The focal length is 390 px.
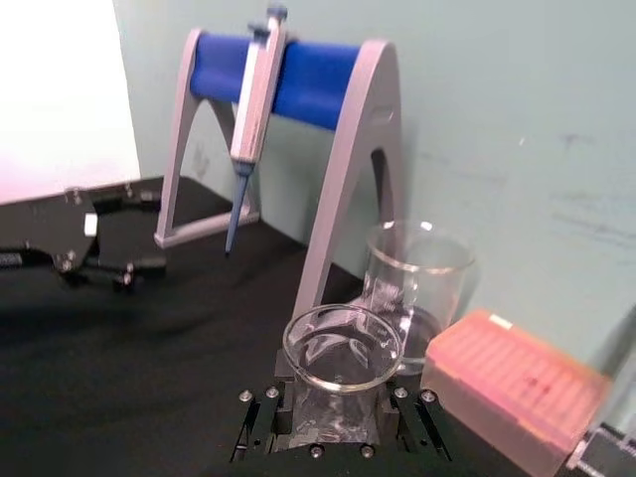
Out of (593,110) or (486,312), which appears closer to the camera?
(593,110)

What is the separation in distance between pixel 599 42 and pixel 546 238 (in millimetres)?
147

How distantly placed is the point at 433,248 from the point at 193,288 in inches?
10.79

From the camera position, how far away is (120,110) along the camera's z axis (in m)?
0.96

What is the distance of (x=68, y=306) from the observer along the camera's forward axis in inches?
16.29

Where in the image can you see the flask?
(344, 349)

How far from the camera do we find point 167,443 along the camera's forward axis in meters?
0.28

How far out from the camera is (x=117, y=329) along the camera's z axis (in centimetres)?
38.8

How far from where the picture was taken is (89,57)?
0.87 metres

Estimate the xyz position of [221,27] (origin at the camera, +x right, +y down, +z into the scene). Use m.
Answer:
(-0.143, -0.319, 0.587)

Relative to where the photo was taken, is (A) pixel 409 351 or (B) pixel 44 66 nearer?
(A) pixel 409 351

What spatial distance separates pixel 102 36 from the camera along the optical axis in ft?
2.87

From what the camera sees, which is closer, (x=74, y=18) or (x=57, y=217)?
(x=57, y=217)

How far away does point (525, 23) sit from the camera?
293 millimetres

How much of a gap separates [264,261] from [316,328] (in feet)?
1.21

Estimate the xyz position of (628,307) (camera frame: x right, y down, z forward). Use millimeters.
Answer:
(237, 52, 294)

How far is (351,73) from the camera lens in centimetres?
31.1

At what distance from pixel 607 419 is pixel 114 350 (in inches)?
17.07
